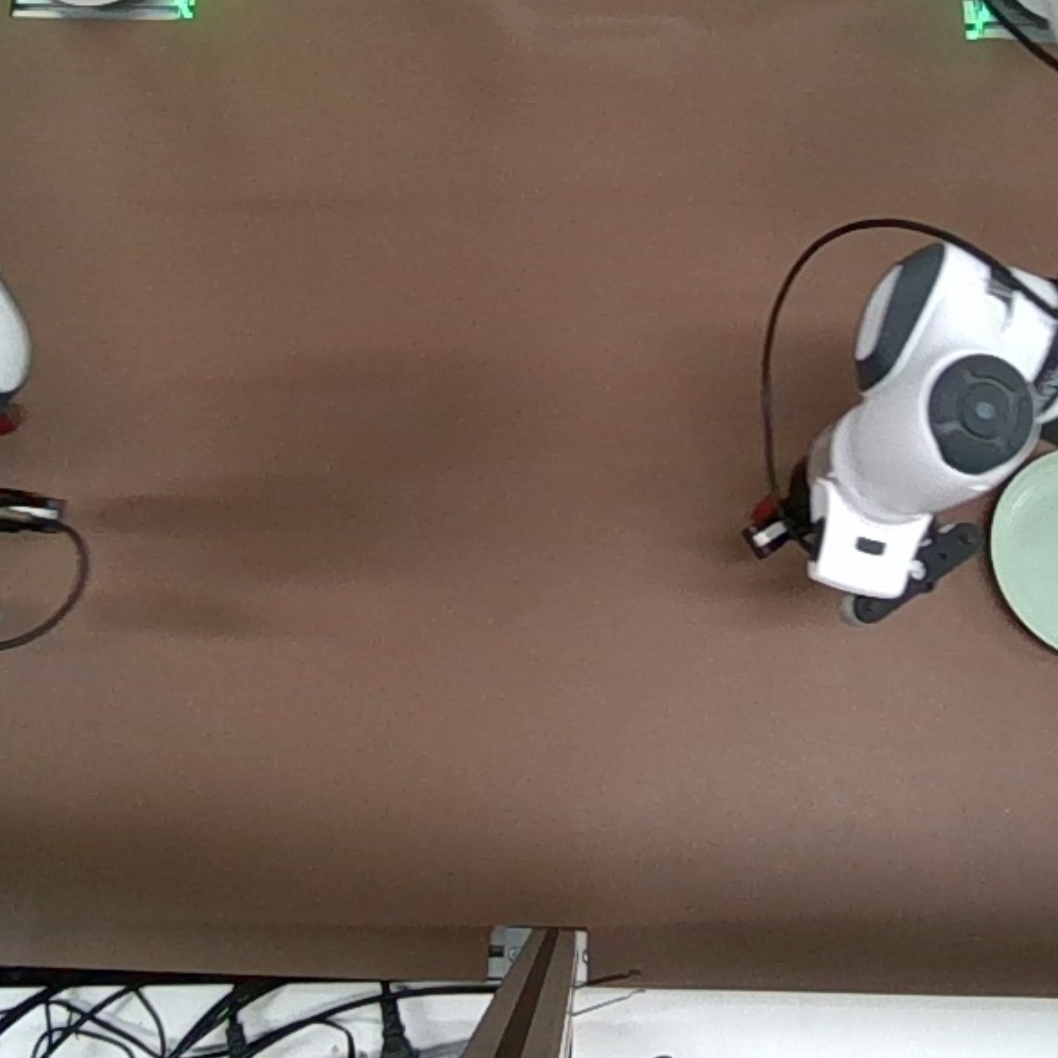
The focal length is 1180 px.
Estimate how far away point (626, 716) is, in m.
1.025
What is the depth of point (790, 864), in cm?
98.4
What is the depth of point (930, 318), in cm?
72.8
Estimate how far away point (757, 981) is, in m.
0.957
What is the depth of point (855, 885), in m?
0.978
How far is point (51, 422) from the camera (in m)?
1.112
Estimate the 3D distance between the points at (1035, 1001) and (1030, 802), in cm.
15.4
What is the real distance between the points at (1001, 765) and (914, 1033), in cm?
22.8
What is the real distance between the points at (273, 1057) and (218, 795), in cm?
20.9
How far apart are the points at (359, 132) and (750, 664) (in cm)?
65.9
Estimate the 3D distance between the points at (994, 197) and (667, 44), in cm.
36.9
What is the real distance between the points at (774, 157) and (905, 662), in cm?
51.7
